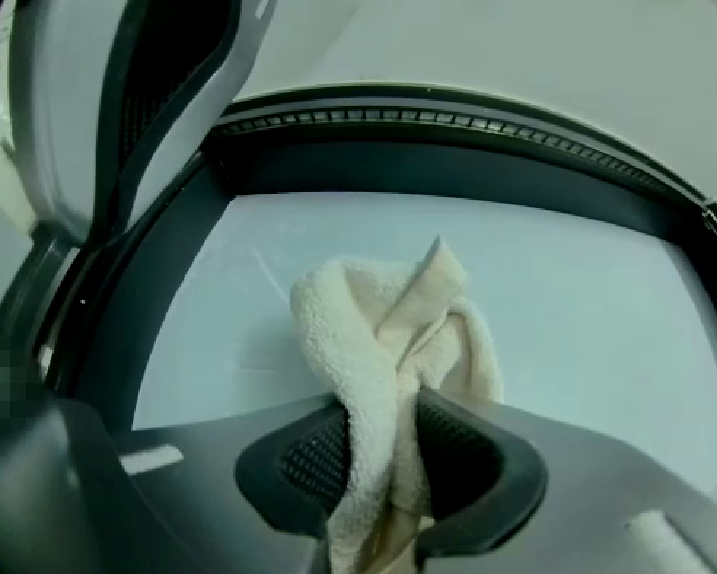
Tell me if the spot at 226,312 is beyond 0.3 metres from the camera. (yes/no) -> no
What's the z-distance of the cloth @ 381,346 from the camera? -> about 0.108 metres
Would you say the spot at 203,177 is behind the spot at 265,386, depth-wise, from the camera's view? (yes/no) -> yes
